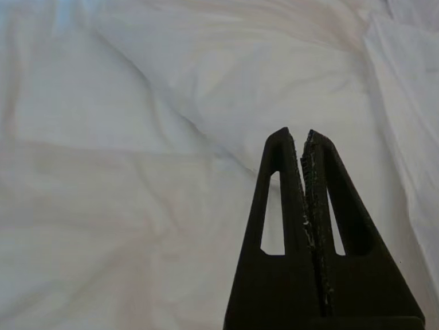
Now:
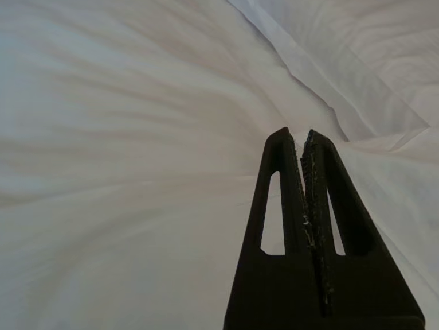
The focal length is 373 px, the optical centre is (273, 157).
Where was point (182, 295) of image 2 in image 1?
[273, 93]
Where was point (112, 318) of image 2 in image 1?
[230, 95]
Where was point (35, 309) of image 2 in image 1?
[192, 80]
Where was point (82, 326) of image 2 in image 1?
[214, 94]
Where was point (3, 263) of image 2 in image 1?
[181, 56]
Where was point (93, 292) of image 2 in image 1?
[224, 80]
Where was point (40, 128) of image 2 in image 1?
[214, 3]
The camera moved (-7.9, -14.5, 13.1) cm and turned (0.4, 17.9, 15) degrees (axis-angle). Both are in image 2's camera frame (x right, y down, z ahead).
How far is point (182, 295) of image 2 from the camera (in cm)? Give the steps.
In image 1: (273, 93)
Lens distortion: small
Without the rotation = (273, 93) rotated by (-0.4, -17.9, -15) degrees = (136, 110)
Disparity in y = 110 - 295 = -185 px
Pixels from centre = 110 - 157 = -47 px
Depth = (focal length * move down - pixels from centre * move ahead) / disparity = (373 * (-14.5) - (-47) * 13.1) / (-185) = (-5408.5 - (-615.7)) / (-185) = -4792.8 / (-185) = 25.9 cm
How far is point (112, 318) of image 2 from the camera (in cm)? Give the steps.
In image 1: (230, 95)
Lens distortion: small
Without the rotation = (230, 95) rotated by (-0.4, -17.9, -15) degrees = (88, 123)
Disparity in y = 123 - 318 = -195 px
Pixels from centre = 123 - 157 = -34 px
Depth = (focal length * move down - pixels from centre * move ahead) / disparity = (373 * (-14.5) - (-34) * 13.1) / (-195) = (-5408.5 - (-445.4)) / (-195) = -4963.1 / (-195) = 25.5 cm
